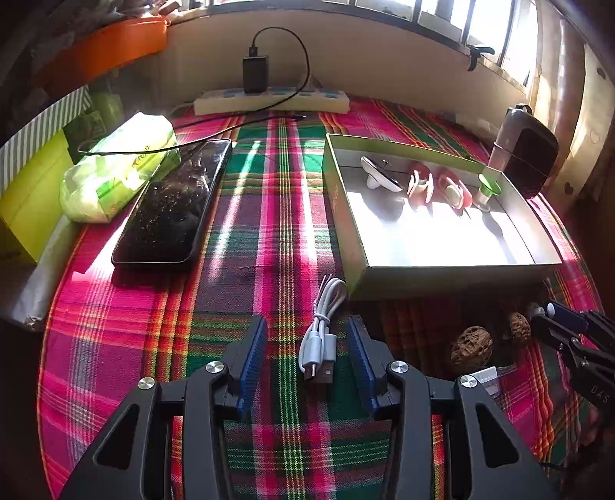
the green tissue pack at x=115, y=169 observed depth: 152 mm
the power strip at x=271, y=100 observed depth: 307 mm
the black phone at x=173, y=208 observed depth: 161 mm
the spot at pixel x=191, y=390 observed depth: 62 mm
